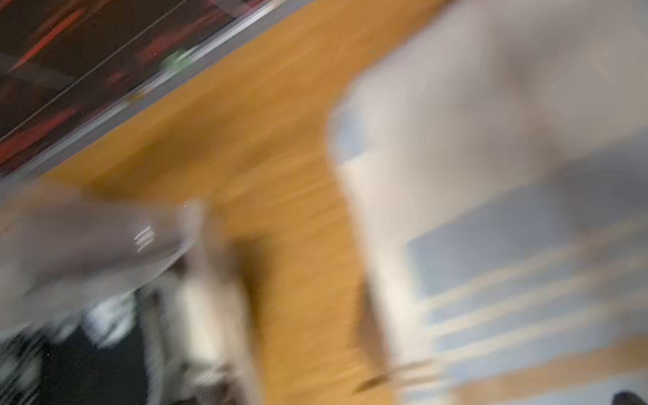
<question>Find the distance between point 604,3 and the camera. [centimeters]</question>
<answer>The camera is 12.2 centimeters from point 604,3.</answer>
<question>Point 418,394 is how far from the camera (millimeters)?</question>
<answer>Depth: 167 millimeters.</answer>
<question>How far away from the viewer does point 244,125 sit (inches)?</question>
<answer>16.8 inches.</answer>
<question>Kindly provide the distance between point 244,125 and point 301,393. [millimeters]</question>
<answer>The distance is about 231 millimeters.</answer>
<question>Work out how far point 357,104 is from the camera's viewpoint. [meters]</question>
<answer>Somewhere near 0.189 meters.</answer>
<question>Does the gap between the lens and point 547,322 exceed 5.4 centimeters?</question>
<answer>Yep.</answer>
